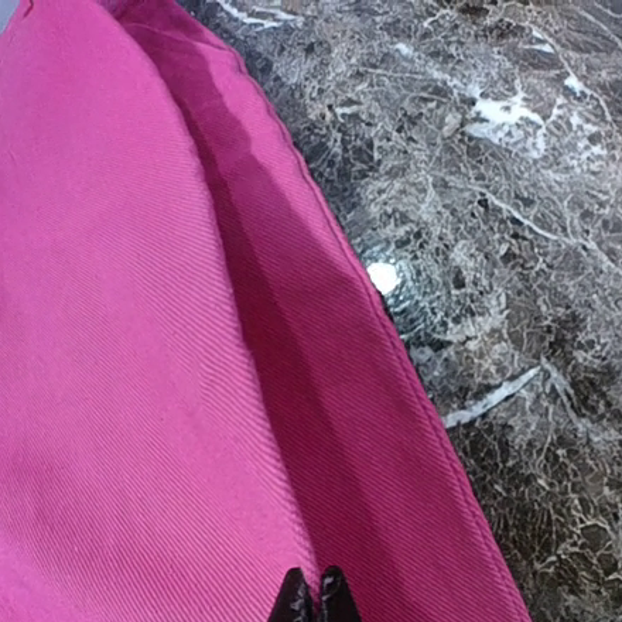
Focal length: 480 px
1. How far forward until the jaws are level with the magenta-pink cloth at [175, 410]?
0.062 m forward.
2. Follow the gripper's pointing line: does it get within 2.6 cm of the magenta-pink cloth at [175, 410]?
no
